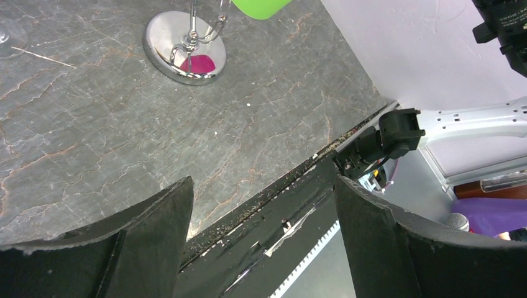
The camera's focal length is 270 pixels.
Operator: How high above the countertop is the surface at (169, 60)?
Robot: approx. 1.9 centimeters
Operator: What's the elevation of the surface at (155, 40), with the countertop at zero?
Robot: approx. 1.9 centimeters
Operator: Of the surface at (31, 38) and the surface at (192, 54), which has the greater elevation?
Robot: the surface at (192, 54)
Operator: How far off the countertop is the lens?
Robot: approx. 39.1 centimeters
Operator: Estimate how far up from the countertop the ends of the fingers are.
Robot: approx. 26.8 centimeters
